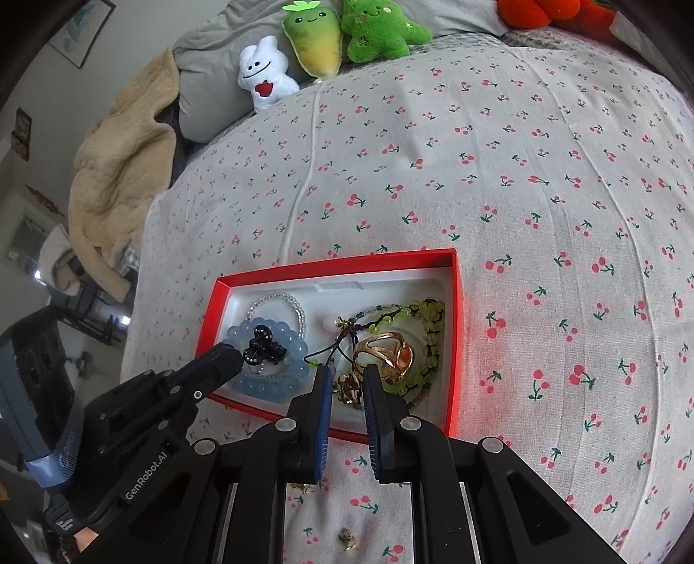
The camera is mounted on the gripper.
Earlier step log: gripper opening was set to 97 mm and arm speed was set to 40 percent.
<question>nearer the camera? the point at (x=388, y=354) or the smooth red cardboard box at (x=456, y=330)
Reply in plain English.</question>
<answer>Closer: the smooth red cardboard box</answer>
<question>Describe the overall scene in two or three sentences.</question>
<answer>A black two-jawed gripper is held over an open box with a red rim and a pale interior, which contains beaded bracelets and gold-colored pieces. The box rests on a light fabric printed with small red cherries. Plush toys sit against grey cushions at the far end, and a tan fleecy item hangs to the left.</answer>
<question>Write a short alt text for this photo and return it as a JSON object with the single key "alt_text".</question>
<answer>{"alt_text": "A black gripper reaches over an open red-rimmed box of beaded jewelry on a cherry-print bedspread, with plush toys in the background."}</answer>
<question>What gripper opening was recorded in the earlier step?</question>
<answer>The gripper opening was recorded as 97 mm.</answer>
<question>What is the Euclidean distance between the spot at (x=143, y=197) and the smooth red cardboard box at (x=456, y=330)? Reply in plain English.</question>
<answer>That's roughly 957 mm.</answer>
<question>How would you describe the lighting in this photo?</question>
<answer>Soft, fairly dim indoor light.</answer>
